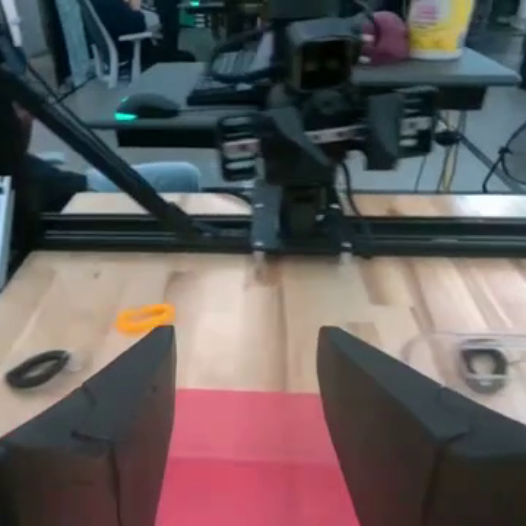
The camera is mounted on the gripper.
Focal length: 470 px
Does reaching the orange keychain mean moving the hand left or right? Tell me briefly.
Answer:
Left!
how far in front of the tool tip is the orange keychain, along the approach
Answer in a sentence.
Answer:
The orange keychain is 35.0 cm ahead.
